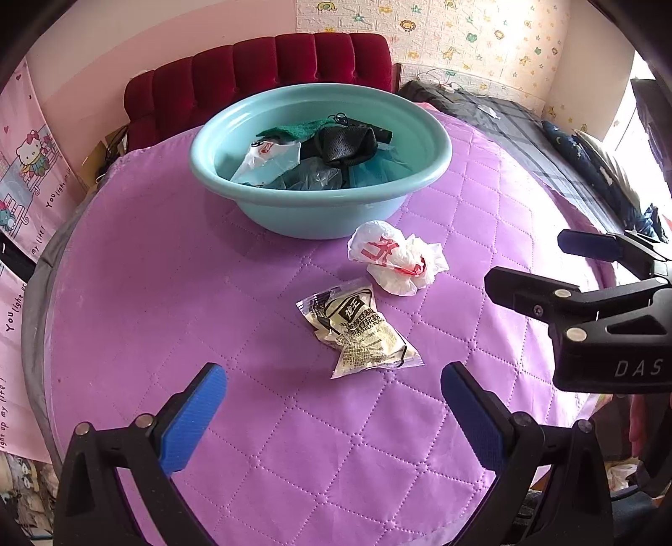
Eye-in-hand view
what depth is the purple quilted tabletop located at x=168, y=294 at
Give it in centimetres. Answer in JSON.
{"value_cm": 23.0}
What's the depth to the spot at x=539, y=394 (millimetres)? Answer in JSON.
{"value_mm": 180}
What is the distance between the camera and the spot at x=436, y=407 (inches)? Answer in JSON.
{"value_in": 7.4}
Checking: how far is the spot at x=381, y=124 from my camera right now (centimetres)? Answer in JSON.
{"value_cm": 29.0}
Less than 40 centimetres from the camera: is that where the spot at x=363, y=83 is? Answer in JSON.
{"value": false}
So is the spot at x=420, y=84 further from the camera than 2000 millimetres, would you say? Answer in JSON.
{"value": false}
